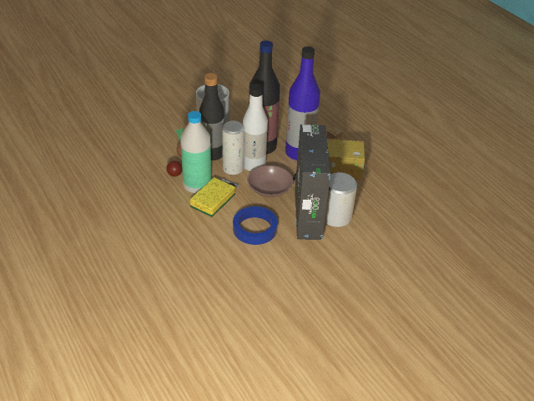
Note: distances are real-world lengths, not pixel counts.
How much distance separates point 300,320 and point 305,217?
24.1cm

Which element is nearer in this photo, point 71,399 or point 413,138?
point 71,399

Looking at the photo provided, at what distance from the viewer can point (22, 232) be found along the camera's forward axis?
1.587m

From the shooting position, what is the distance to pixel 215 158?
5.903 feet

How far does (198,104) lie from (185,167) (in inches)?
9.31

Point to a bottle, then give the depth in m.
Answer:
(255, 130), 1.690 m

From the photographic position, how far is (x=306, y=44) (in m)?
2.254

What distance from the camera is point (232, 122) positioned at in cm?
170.1

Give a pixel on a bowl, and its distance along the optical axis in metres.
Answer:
[269, 180], 1.745 metres

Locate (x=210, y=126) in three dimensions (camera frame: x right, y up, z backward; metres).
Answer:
(-0.138, 0.181, -1.730)

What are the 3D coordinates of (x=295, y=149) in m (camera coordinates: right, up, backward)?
(0.073, 0.131, -1.793)

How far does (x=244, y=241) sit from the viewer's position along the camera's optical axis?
5.203 ft

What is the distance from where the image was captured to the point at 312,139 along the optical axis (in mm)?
1554

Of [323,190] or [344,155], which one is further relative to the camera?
[344,155]

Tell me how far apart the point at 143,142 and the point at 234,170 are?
273 millimetres

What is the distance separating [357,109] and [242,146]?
1.456 ft

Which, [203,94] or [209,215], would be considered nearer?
[209,215]

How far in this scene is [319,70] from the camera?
84.31 inches

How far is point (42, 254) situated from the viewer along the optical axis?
60.65 inches
